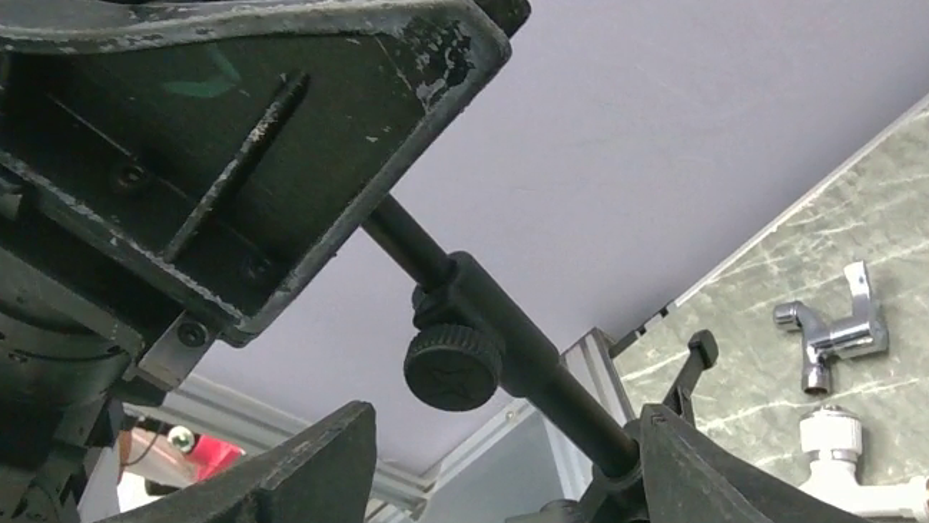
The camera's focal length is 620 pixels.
If this photo were flipped horizontally, which side would the chrome tap be on, left or right?
[1] right [2] left
2
If the chrome tap stays put and the black knob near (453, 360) is nudged sideways toward it, is the black knob nudged right or left?
[1] right [2] left
1
A robot reported the chrome tap as the more distant object compared with the black knob. Was that report accurate?
[1] no [2] yes
2
If the only one of the black knob and the chrome tap left unmoved is the one nearest the lens, is the chrome tap left unmoved?
[1] yes [2] no
2
